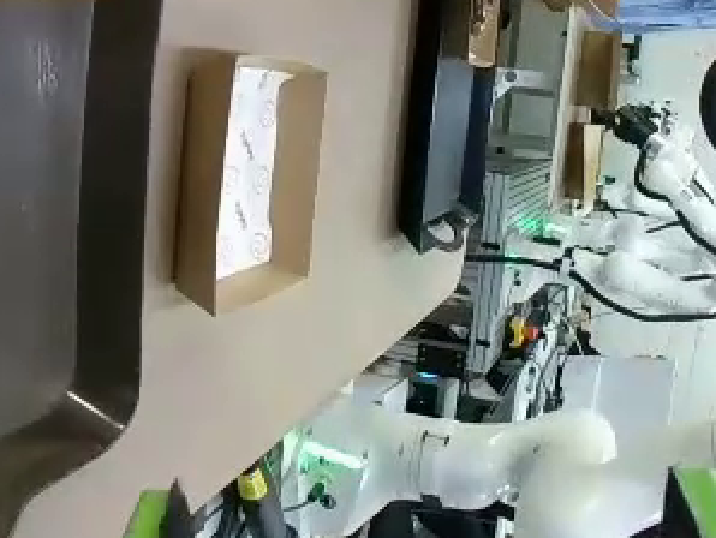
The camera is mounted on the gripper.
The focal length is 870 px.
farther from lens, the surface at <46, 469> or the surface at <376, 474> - The surface at <376, 474>.
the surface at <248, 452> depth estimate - 24.8 in.
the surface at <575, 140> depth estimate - 104.3 in.
